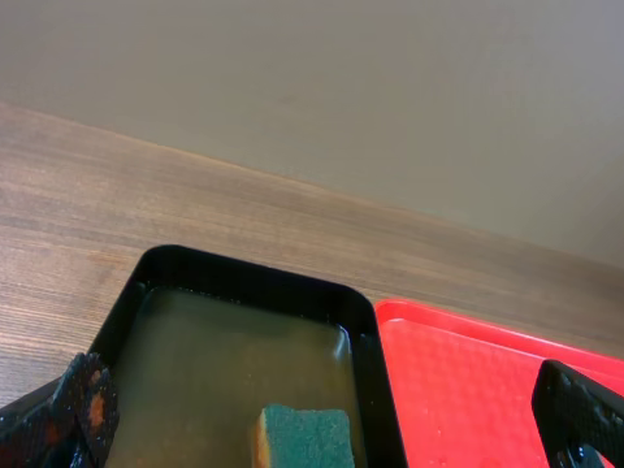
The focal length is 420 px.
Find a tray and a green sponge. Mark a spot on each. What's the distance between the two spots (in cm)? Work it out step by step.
Tray: at (463, 363), depth ≈ 38.7 cm
Green sponge: at (302, 437), depth ≈ 23.9 cm
Offset across the image ≈ 14.0 cm
Depth offset = 38.7 - 23.9 = 14.8 cm
Total distance = sqrt(offset across the image^2 + depth offset^2) = sqrt(14.0^2 + 14.8^2) = 20.4 cm
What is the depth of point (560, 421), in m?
0.084
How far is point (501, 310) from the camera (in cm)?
49.7
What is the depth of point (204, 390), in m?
0.275
